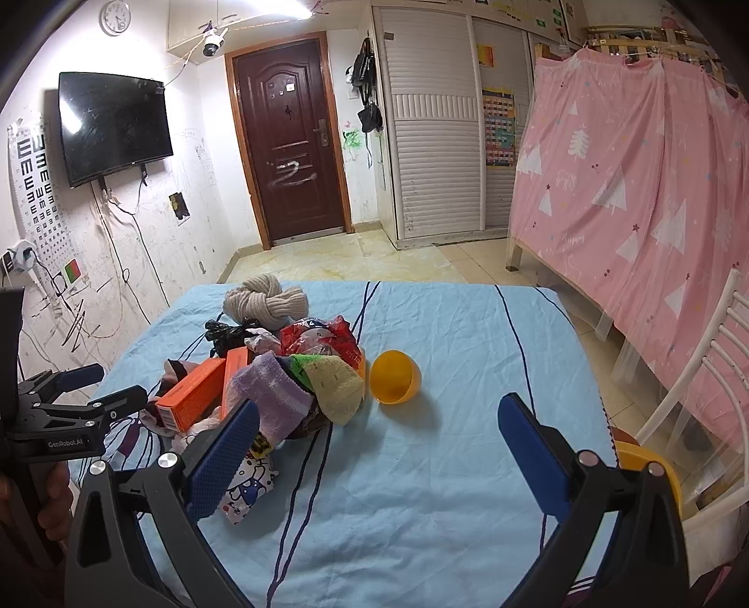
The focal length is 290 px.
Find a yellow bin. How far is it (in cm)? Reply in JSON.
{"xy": [393, 372], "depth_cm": 22.0}
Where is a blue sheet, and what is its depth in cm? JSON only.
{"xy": [425, 511], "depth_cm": 14.8}
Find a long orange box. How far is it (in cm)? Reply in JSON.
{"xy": [180, 408], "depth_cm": 17.6}
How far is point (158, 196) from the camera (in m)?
1.20
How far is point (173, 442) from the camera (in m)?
0.16
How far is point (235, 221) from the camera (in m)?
2.38
